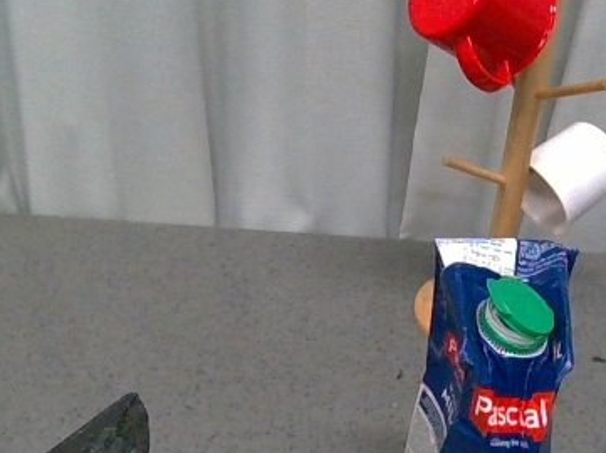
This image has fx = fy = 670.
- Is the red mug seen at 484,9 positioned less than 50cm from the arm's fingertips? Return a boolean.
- true
